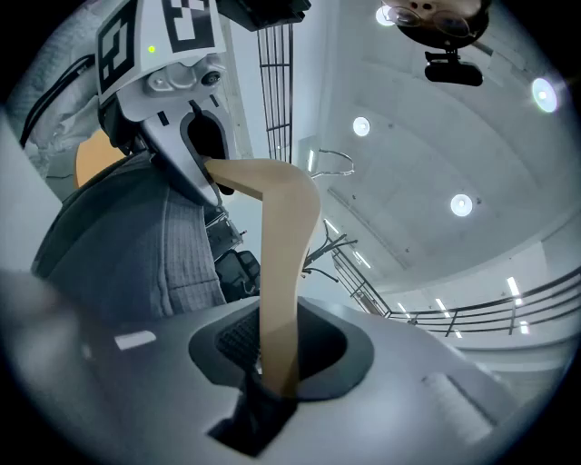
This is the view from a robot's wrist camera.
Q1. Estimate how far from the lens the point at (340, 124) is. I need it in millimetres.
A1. Looks like 3697 mm.

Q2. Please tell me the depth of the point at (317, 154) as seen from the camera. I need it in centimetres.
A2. Estimated at 509.9 cm.

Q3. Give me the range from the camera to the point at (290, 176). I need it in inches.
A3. The point at (290, 176) sits about 4.4 in away.

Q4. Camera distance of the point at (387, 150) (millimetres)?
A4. Close to 3270 mm.

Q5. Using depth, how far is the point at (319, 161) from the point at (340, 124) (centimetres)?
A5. Best guess: 181.4 cm.

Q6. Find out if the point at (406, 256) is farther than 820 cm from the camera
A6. No

